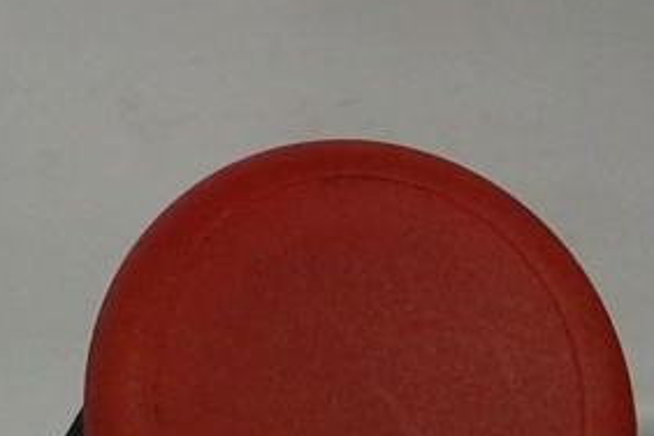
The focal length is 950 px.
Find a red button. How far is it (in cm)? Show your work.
Position in the image: (360, 418)
Edges: (86, 393), (629, 393)
Size in pixels = 629 - 86 = 543 px
True size: about 3.7 cm
Depth = focal length * true size / size in pixels = 950 * 3.7 / 543 = 6.5 cm
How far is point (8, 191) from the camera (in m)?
0.48
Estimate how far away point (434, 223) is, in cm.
6.8
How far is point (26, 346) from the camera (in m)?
0.40
